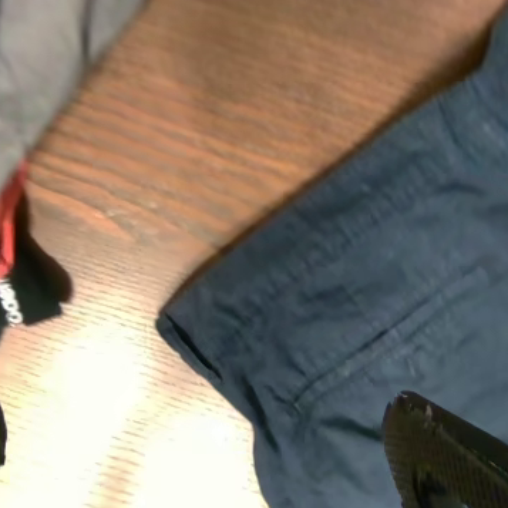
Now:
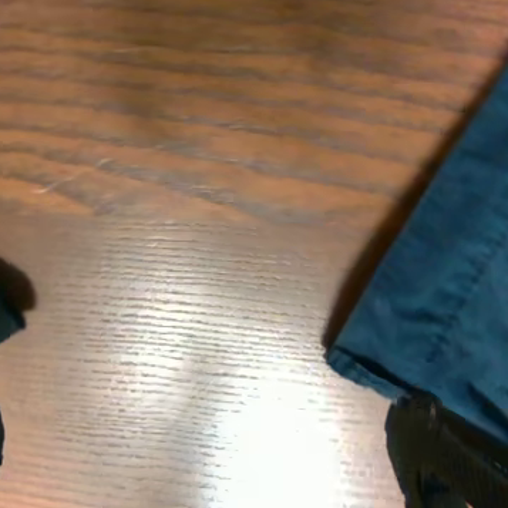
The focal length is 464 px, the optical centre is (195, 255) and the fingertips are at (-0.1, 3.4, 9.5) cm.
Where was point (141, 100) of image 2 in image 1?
[191, 169]
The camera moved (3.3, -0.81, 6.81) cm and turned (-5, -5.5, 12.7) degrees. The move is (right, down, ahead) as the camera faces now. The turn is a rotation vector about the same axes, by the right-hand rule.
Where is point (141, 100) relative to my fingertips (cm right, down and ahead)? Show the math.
Same point in image 1: (191, 169)
Lens distortion: small
Corrected for the turn = (191, 169) rotated by (5, 5.5, -12.7) degrees = (212, 125)
Parallax in x = 212 - 141 = 71 px
Pixels from centre = 212 - 195 = 17 px
Depth = (focal length · move right - pixels from centre · move ahead) / parallax = (464 · 3.3 - 17 · 6.81) / 71 = (1531.2 - 115.77) / 71 = 1415.43 / 71 = 19.9 cm
Right of the camera = (x - centre x) · depth / focal length = (141 - 195) · 19.9 / 464 = -2.3 cm
Down from the camera = (y - centre y) · depth / focal length = (100 - 255) · 19.9 / 464 = -6.6 cm
From the fingertips = (right, down, depth) - fingertips = (-2.3, -6.6, 19.9) - (-0.1, 3.4, 9.5) = (-2.2, -10.0, 10.4) cm
Between the fingers? no
